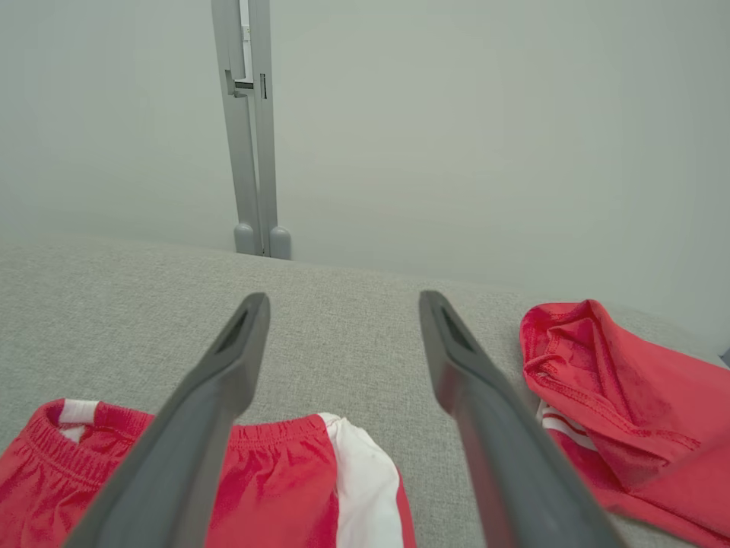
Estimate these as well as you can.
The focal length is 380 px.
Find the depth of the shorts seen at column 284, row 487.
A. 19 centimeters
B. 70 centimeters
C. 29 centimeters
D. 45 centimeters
A
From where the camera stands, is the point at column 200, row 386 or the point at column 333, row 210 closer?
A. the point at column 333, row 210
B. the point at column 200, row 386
B
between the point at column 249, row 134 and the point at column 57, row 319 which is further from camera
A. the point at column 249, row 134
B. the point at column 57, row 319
A
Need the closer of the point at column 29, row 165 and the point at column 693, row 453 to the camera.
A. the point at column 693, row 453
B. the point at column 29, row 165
A
